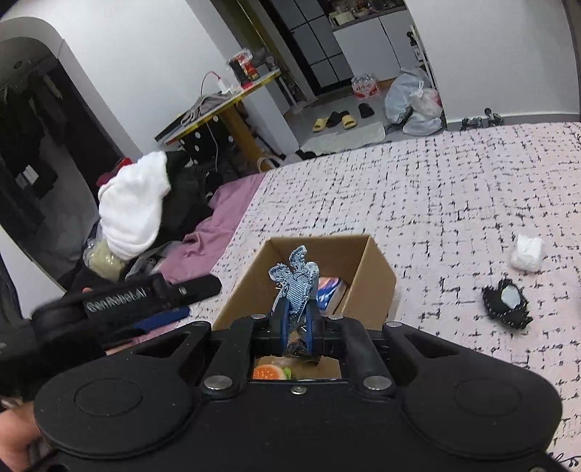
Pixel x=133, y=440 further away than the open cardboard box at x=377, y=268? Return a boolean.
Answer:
False
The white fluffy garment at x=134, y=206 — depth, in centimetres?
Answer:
Looks like 73 cm.
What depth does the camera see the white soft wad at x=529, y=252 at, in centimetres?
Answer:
The white soft wad at x=529, y=252 sits about 23 cm away.
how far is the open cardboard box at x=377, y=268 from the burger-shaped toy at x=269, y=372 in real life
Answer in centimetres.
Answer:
Looks like 16 cm.
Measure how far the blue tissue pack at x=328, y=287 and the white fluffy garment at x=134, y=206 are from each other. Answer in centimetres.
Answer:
Roughly 69 cm in a straight line.
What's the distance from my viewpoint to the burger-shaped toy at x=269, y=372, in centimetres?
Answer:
It's roughly 28 cm from the lens.
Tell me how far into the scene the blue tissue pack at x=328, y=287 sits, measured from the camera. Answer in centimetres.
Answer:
The depth is 34 cm.
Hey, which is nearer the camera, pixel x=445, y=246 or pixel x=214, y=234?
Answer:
Looks like pixel x=445, y=246.
